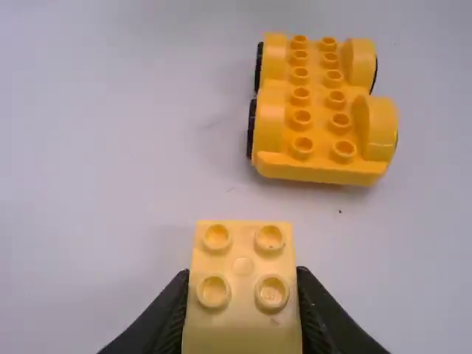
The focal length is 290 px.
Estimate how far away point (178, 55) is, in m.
0.189
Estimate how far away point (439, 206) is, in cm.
12.6
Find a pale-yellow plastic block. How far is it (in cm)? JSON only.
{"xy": [243, 296], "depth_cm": 8.2}
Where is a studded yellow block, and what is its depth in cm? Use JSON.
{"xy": [321, 129], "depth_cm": 12.2}
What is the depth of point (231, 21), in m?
0.218
